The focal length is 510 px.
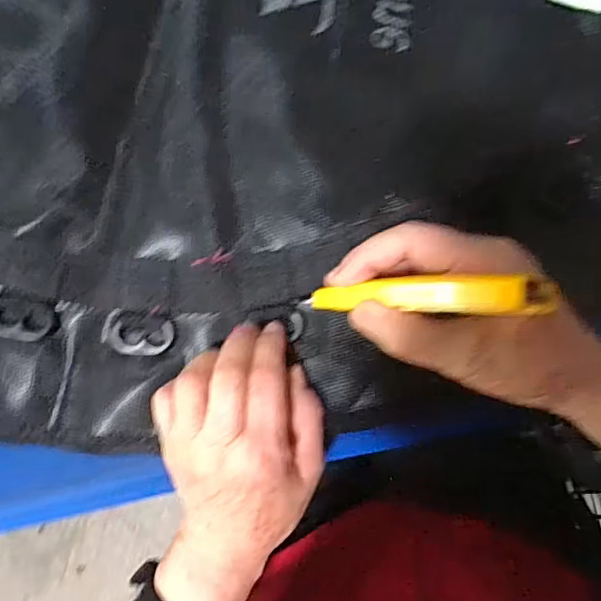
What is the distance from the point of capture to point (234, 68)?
350mm

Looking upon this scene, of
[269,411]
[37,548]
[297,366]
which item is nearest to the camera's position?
[269,411]

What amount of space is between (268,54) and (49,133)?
0.160 metres

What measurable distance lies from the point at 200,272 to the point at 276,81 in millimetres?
142

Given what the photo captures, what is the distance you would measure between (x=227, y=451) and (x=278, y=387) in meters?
0.046

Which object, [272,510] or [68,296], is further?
[68,296]

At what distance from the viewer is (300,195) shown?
33.7 cm

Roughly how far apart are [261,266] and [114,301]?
3.94 inches

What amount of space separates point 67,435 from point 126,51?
26.5cm

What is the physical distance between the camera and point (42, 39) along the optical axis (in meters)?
0.358

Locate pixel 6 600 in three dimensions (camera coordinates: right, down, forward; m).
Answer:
(-0.585, 0.597, 1.013)

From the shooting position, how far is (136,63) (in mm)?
355

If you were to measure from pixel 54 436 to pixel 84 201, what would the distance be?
0.511ft

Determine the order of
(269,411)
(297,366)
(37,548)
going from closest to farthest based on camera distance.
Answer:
(269,411), (297,366), (37,548)

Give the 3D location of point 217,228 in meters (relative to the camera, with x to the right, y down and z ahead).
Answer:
(-0.054, -0.047, 0.336)

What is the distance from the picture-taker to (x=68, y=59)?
1.174 feet

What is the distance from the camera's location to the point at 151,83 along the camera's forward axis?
35.3 cm

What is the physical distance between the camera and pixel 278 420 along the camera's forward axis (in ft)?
0.955

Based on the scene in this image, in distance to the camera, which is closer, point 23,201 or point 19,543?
point 23,201

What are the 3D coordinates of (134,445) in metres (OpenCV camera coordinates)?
(-0.112, 0.098, 0.344)

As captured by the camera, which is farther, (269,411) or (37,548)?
(37,548)

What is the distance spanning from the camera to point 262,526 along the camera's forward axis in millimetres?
302

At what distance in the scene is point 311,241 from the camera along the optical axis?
0.337m
